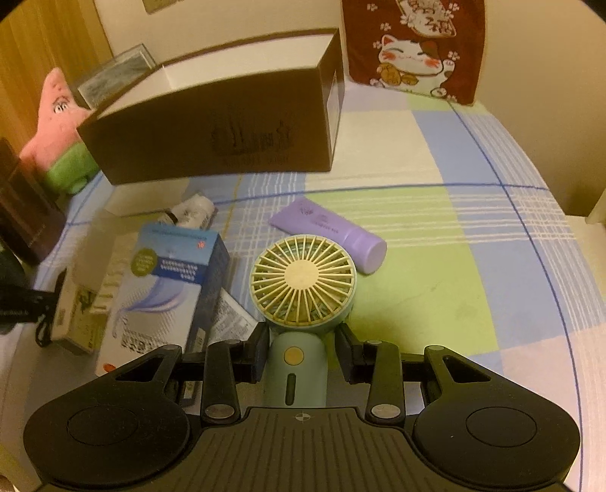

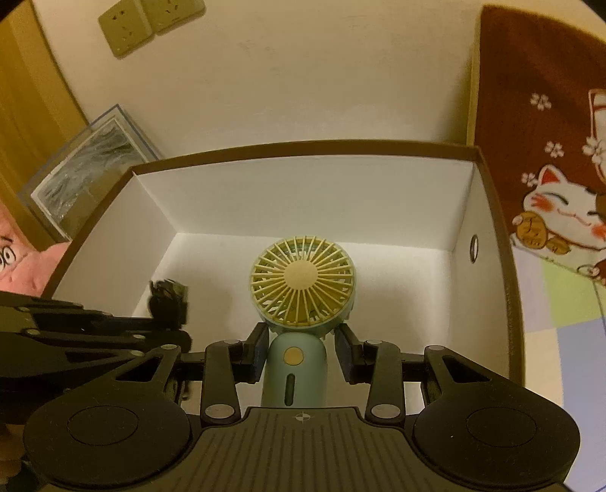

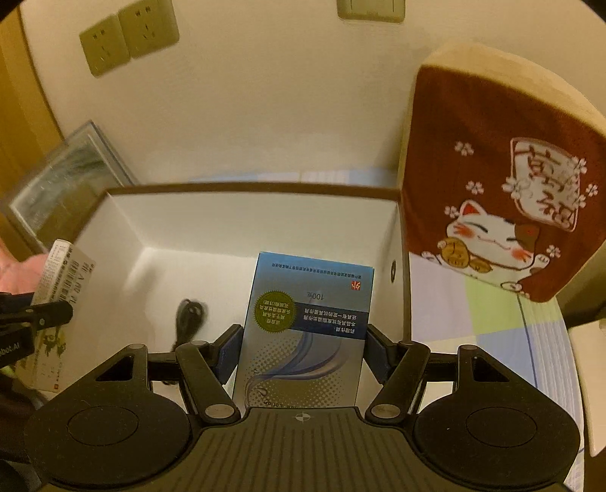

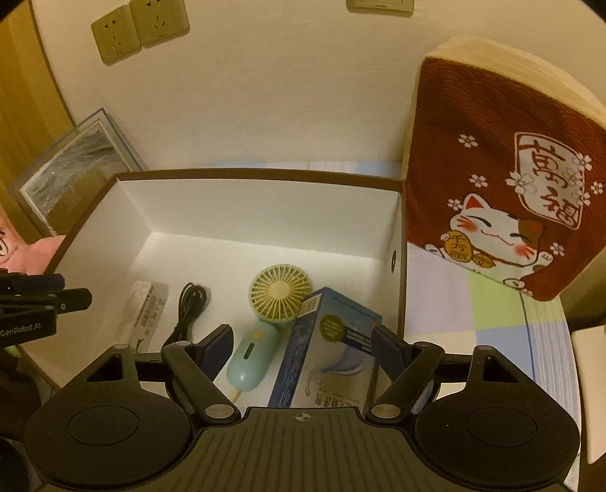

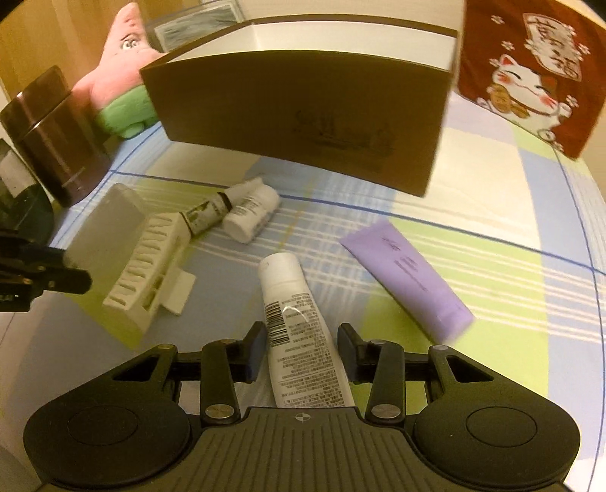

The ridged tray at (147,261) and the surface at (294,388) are 12.8 cm apart.
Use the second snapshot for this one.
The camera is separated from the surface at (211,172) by 24.2 cm.
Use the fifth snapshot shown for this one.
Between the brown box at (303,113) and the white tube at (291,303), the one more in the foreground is the white tube.
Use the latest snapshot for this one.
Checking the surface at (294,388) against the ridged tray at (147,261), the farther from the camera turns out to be the ridged tray at (147,261).
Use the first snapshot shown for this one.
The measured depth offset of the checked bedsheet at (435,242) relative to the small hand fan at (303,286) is 8.1 cm.
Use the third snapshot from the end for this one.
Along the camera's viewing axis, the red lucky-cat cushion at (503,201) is 20.9 cm out.
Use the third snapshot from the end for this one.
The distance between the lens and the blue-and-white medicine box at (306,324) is 12.6 cm.
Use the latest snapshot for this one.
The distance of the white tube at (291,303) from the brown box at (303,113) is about 16.4 cm.
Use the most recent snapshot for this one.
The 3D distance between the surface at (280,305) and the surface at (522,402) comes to 11.2 cm.
